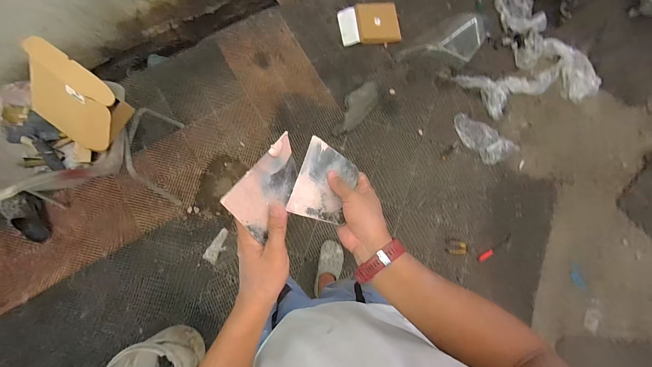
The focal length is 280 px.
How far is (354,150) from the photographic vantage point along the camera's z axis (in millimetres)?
1546

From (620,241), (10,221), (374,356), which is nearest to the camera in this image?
(374,356)

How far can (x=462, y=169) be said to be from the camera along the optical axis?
1.57 meters

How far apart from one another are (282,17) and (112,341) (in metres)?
1.91

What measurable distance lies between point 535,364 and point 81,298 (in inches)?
70.54

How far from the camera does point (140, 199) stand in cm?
143.8

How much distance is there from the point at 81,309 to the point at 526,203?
7.576ft

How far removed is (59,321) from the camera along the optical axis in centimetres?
134.7

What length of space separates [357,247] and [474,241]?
1.33m

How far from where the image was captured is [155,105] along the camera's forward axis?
1.53 metres

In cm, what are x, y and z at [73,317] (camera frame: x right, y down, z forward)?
(-120.6, 63.9, 135.6)

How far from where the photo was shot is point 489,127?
1.63 meters

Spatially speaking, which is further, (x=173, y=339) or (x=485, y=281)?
(x=485, y=281)

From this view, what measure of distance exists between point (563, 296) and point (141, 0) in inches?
106.41

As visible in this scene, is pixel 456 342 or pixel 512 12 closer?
pixel 456 342

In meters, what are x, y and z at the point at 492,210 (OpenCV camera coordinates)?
(0.901, 0.146, 1.533)

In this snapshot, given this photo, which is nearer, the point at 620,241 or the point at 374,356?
the point at 374,356

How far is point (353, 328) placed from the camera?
39.1 centimetres

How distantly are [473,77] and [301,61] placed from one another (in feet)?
3.26

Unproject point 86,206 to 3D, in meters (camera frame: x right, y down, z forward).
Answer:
(-1.194, 0.115, 1.419)

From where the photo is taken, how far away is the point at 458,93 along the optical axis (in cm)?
163.1

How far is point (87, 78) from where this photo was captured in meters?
0.89

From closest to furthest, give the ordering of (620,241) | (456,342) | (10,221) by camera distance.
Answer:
(456,342)
(10,221)
(620,241)
